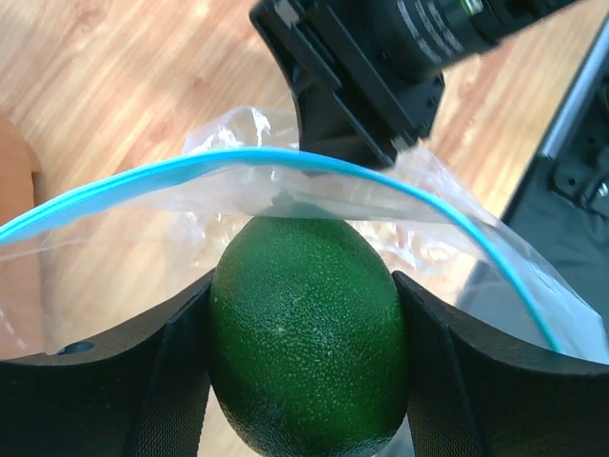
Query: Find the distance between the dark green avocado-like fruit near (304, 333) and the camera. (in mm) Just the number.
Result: 94
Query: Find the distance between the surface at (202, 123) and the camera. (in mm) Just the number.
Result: 284
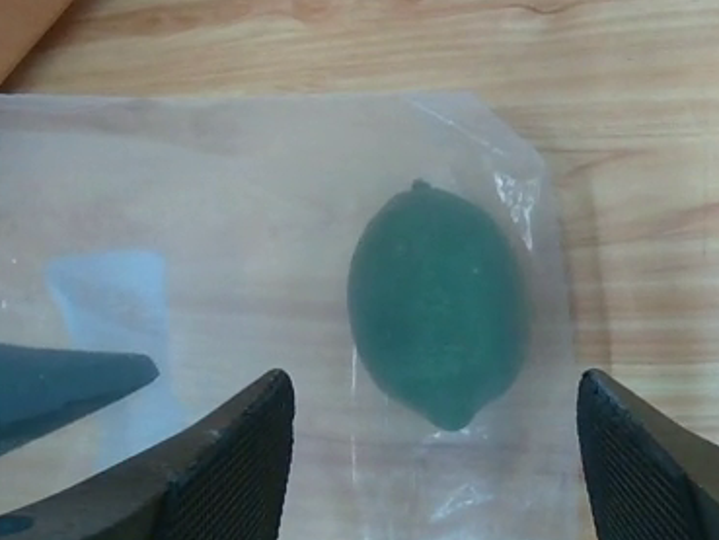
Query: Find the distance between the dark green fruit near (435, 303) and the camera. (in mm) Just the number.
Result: 282
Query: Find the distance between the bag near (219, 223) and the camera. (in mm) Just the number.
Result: 359
